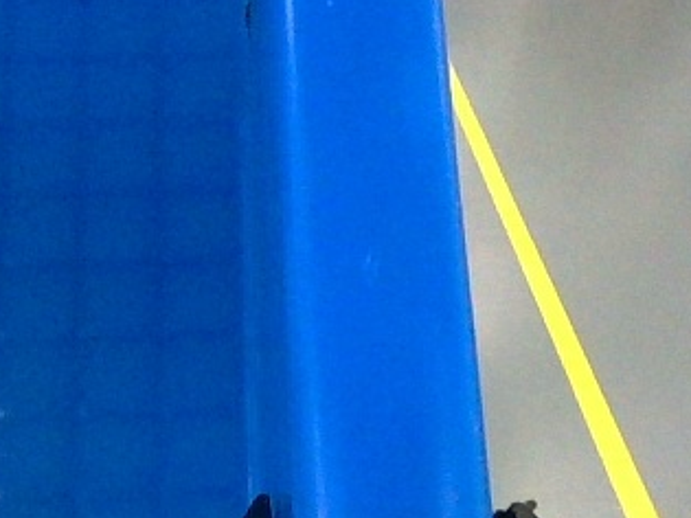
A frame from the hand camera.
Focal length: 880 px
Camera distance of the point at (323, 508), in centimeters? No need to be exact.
7 centimeters
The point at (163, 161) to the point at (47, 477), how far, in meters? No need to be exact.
0.09 meters
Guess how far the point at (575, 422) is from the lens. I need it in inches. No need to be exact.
67 inches
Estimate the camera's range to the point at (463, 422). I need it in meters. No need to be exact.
0.07 meters
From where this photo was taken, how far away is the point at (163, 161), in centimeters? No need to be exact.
25 centimeters
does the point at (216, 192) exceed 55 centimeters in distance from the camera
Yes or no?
no
